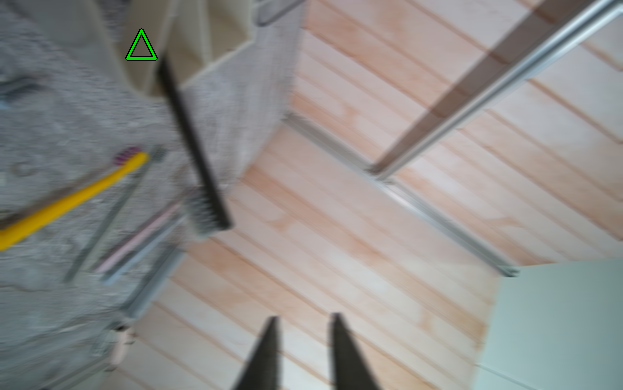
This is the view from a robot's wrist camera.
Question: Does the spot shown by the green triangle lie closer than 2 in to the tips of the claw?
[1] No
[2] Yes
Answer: [1] No

